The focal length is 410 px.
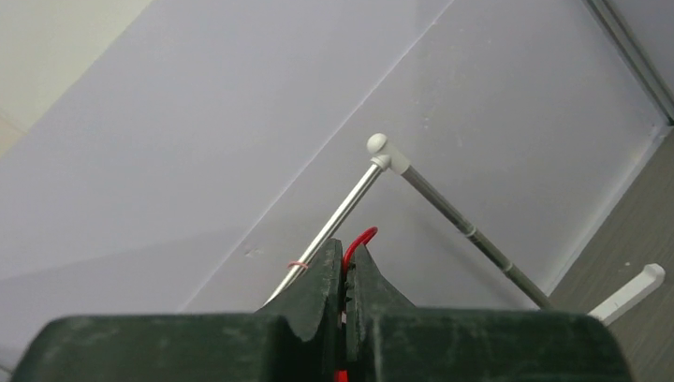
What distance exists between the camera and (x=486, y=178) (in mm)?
817

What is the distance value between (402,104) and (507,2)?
11.98 inches

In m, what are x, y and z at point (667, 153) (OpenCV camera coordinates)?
(0.729, -0.084, 0.861)

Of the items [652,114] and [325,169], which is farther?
[652,114]

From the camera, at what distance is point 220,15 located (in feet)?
2.147

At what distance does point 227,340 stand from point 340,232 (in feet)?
2.352

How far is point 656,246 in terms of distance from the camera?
0.742 m

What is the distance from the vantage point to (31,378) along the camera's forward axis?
32mm

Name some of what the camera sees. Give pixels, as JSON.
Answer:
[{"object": "red cable", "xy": [361, 241]}]

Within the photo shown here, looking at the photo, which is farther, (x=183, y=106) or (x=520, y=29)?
(x=520, y=29)

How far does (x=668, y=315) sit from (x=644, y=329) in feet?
0.144

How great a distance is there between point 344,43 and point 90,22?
1.506 ft

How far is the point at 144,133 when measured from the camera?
64.6 cm

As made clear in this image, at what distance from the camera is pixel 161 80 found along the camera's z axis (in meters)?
0.642

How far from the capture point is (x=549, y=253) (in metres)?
0.874

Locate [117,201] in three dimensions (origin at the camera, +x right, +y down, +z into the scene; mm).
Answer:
(-346, 17, 647)

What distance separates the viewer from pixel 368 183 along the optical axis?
541 mm

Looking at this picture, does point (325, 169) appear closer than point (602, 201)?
Yes
